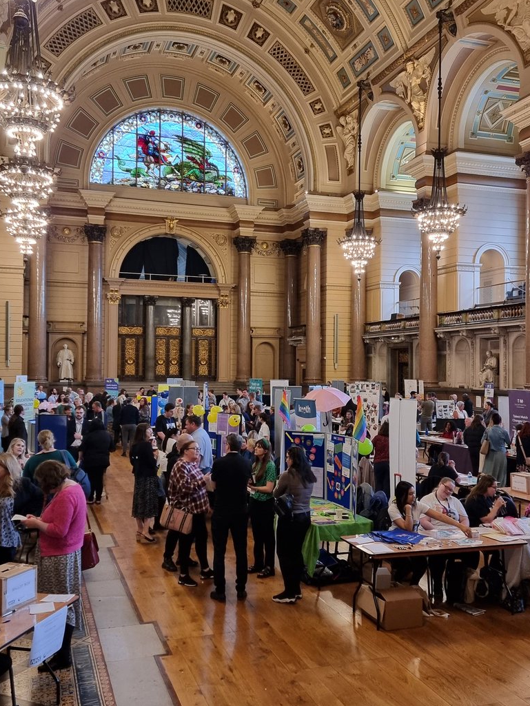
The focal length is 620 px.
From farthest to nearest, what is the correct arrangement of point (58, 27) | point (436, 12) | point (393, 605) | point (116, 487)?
point (58, 27) > point (436, 12) > point (116, 487) > point (393, 605)

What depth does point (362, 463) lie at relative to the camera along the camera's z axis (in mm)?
8008

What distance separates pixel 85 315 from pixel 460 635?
20.9 m

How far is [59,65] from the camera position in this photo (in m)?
20.2

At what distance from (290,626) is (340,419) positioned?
9673mm

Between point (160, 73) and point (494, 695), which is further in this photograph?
point (160, 73)

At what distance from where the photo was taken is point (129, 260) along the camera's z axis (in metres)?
25.3

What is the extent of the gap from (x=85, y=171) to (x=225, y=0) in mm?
7993

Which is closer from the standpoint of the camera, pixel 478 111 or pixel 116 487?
pixel 116 487

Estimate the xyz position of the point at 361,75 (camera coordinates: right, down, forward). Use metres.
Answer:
(3.23, -9.30, 20.49)

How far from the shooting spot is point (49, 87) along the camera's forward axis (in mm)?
8309

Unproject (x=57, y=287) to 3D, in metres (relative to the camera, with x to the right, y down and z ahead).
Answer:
(-7.82, -2.48, 23.43)

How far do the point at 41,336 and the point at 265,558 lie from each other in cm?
1687

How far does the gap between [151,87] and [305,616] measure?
935 inches

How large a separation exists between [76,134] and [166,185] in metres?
3.89

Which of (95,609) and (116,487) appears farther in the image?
(116,487)

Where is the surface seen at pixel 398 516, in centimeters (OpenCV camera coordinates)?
(122, 150, 570)

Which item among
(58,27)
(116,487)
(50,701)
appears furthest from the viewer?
(58,27)

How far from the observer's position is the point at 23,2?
7566mm

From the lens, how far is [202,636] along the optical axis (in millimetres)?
4950

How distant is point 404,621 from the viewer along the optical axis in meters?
5.14

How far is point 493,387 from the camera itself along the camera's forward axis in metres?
15.6

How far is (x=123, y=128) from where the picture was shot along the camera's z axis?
24.8m
